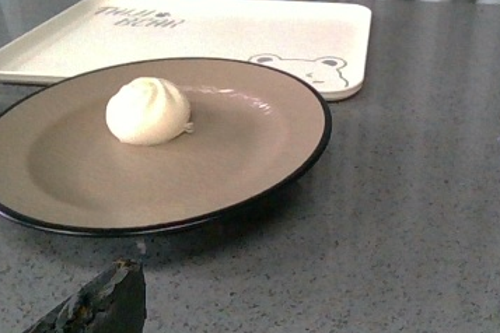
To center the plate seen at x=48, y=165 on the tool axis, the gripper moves 17.8 centimetres left and 11.6 centimetres down.
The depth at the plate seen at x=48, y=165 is 35.4 centimetres.
